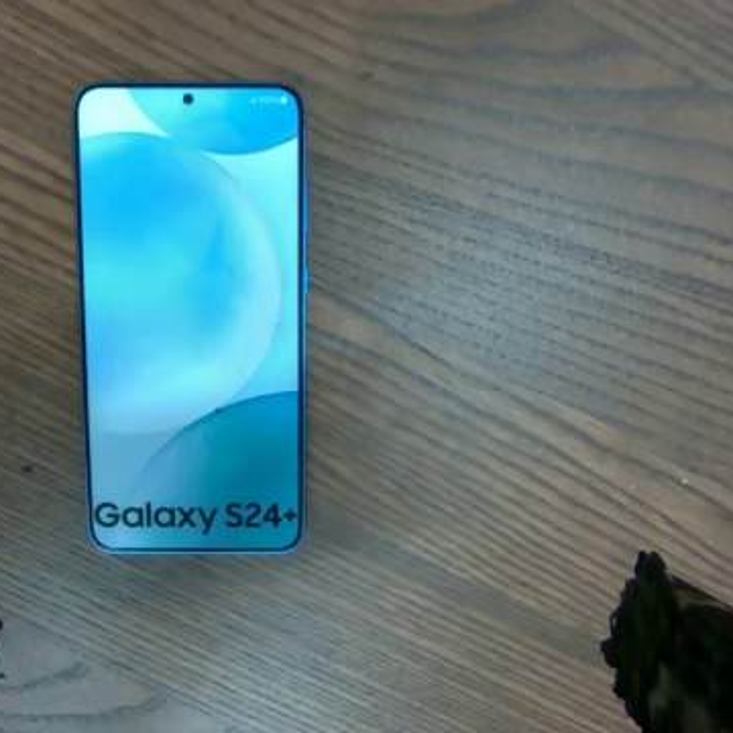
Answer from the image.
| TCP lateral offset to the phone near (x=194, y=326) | Left 4.0cm. |
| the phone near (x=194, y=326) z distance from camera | 22.3cm. |
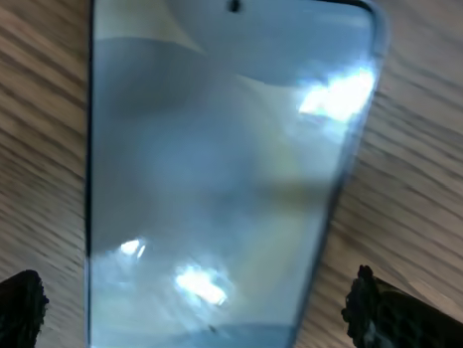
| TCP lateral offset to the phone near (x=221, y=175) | Right 0.7cm. |
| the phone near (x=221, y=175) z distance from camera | 9.7cm. |
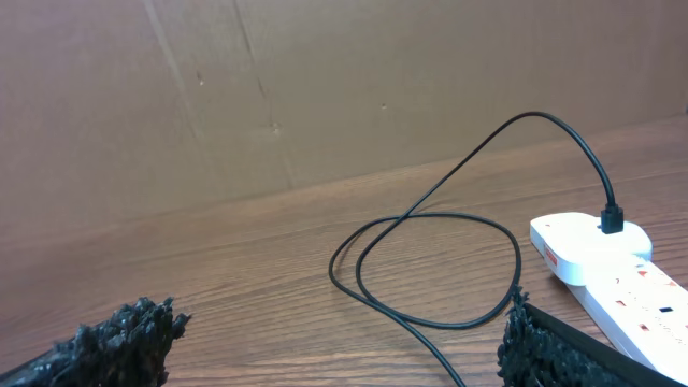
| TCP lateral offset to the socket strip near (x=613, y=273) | Right 21.4cm. |
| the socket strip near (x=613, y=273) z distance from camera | 27.3cm. |
